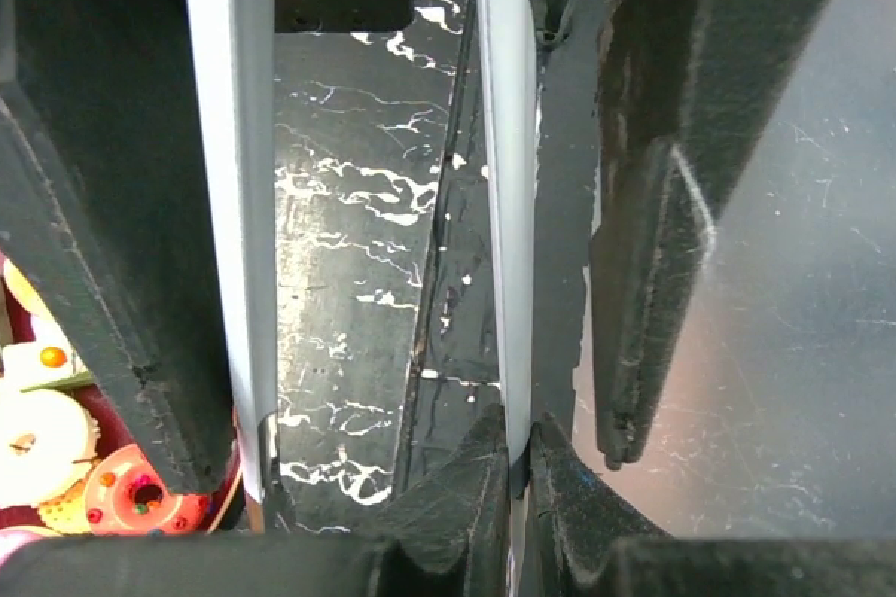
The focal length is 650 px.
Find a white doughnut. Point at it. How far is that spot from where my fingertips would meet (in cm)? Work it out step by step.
Where the fingertips would meet: pixel (518, 418), depth: about 14.9 cm
White doughnut: pixel (29, 442), depth: about 38.7 cm
Forward = object depth - fingertip depth = 38.7 - 14.9 = 23.8 cm
Right of the fingertips: about -30.1 cm
Down from the fingertips: about 4.4 cm
Total distance = sqrt(forward^2 + right^2 + down^2) = sqrt(23.8^2 + (-30.1)^2 + 4.4^2) = 38.6 cm
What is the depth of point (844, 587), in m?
0.032
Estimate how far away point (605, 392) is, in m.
0.100
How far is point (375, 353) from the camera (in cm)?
46.6
